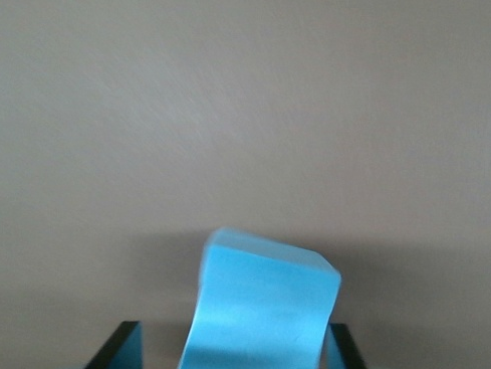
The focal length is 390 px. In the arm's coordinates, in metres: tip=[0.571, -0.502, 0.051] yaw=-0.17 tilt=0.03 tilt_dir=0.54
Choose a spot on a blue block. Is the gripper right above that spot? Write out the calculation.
Blue block: pixel (257, 321)
Spot straight below the gripper: (234, 336)
Offset right in the image ≈ 0.010 m
Offset up in the image ≈ 0.009 m
Image right, in the arm's axes = (cos(yaw), sin(yaw)) = (cos(-0.17), sin(-0.17)) = (0.986, -0.169)
Image up, in the arm's axes = (-sin(yaw), cos(yaw)) = (0.169, 0.986)
Move = offset right · image right + offset up · image up = 0.010 · (0.986, -0.169) + 0.009 · (0.169, 0.986) = (0.011, 0.007) m
Target = tip + move = (0.571, -0.502) + (0.011, 0.007) = (0.582, -0.495) m
Length of the move = √(0.011² + 0.007²) = 0.013 m
Lined up (within 0.02 m)? 0.013 < 0.02, so yes
